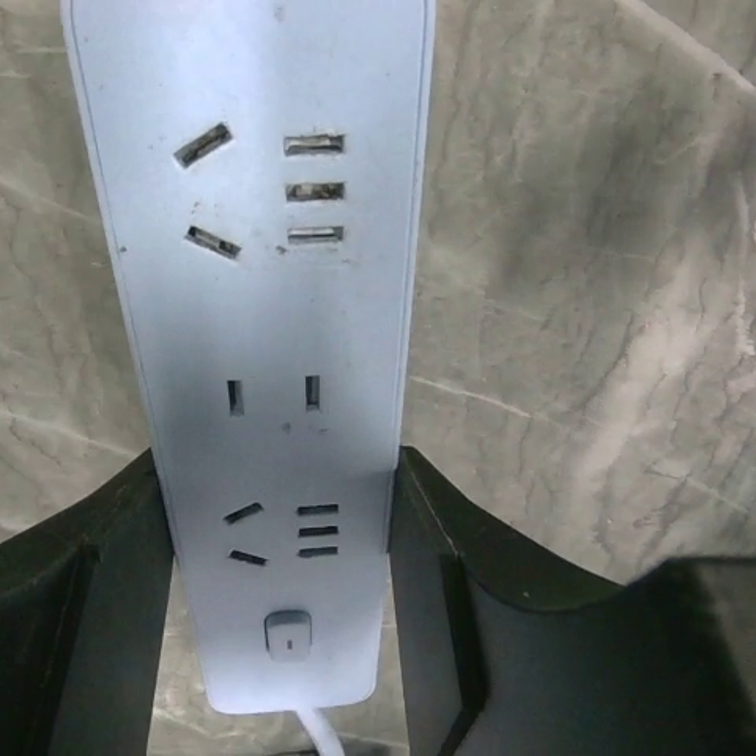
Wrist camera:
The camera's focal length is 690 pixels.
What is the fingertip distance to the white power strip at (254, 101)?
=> The white power strip at (254, 101) is 3.3 in away.
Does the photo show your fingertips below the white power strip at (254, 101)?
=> Yes.
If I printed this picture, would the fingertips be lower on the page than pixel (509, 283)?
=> Yes.
